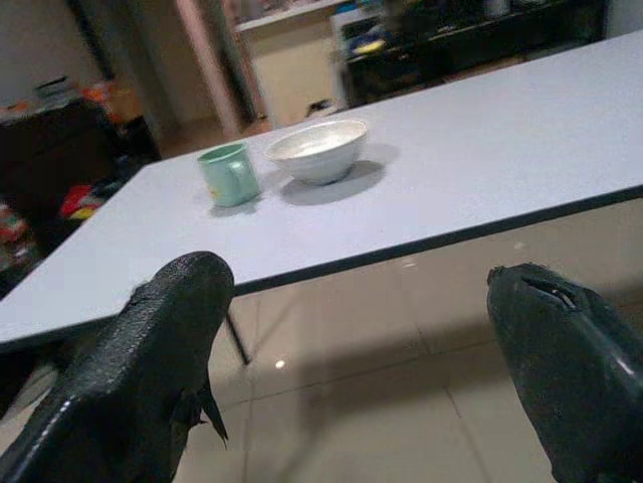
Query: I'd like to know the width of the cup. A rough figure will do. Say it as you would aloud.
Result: sixty-six millimetres
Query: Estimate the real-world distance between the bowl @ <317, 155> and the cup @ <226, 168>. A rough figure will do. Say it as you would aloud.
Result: one hundred thirty-five millimetres
